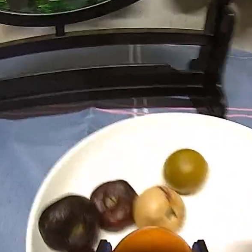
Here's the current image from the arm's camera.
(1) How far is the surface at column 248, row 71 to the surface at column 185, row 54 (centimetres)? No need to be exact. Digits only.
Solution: 11
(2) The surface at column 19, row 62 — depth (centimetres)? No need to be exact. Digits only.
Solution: 44
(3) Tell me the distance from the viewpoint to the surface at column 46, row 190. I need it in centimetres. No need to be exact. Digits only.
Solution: 20
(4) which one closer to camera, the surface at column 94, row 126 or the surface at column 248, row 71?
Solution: surface at column 94, row 126
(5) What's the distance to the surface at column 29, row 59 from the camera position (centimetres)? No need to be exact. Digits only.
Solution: 45
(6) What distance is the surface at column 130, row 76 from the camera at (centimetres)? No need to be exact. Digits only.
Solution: 30
